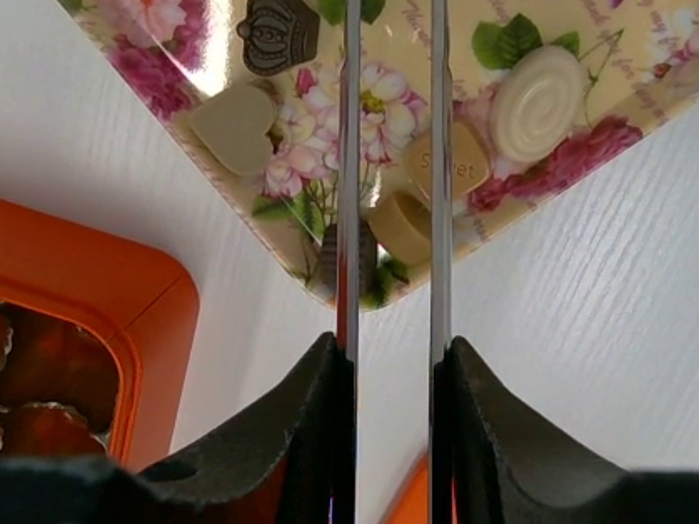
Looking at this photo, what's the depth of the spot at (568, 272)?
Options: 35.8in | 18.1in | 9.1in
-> 9.1in
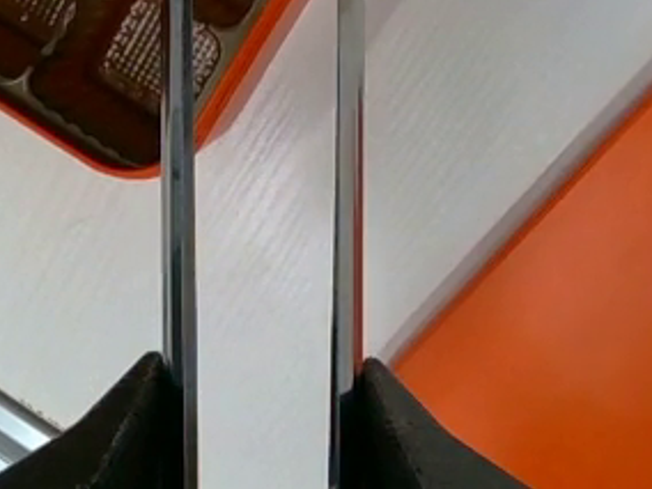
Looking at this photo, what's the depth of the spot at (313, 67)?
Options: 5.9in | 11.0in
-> 11.0in
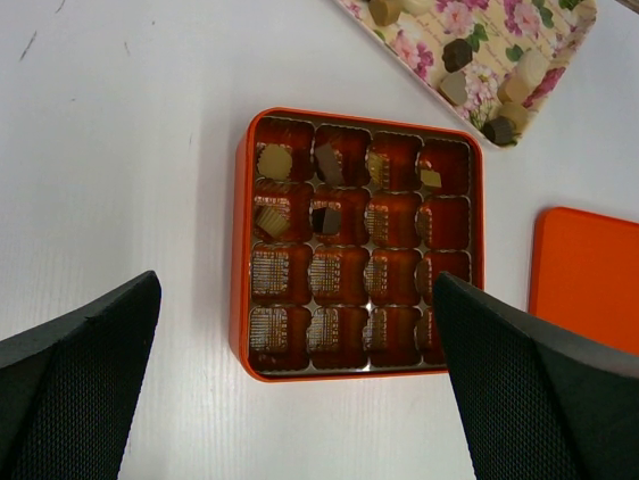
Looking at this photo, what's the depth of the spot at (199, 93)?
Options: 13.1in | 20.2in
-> 13.1in
